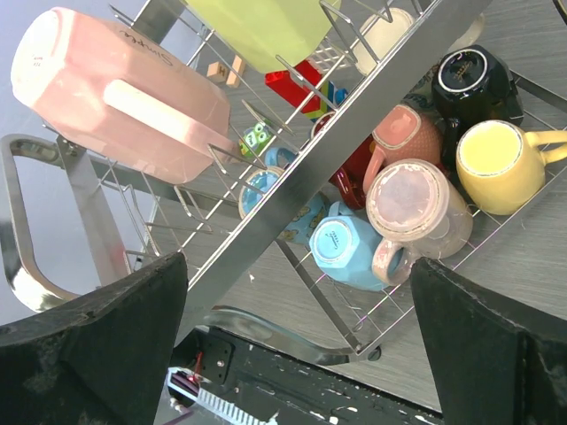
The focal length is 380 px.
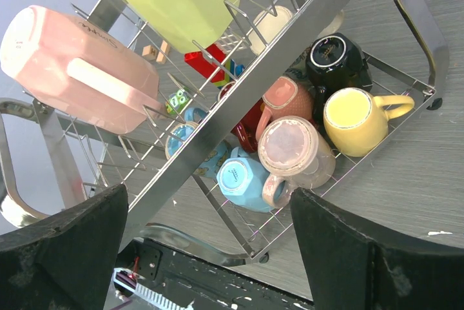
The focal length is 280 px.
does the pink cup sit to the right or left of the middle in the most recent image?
Left.

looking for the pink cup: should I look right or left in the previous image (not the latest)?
Left.

